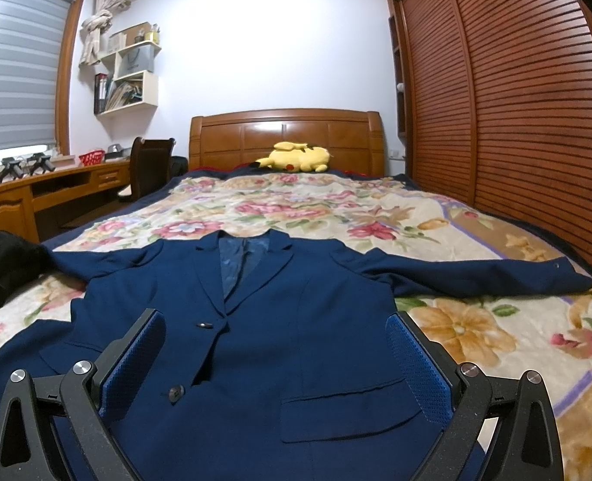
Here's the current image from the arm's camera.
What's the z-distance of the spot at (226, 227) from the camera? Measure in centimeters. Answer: 75.5 centimeters
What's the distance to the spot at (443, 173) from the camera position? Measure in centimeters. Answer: 119.0 centimeters
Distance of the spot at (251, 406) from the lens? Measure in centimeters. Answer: 18.7 centimeters
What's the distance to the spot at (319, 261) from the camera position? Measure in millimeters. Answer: 469 millimeters
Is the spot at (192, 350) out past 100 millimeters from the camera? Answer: yes
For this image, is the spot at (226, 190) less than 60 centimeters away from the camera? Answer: no
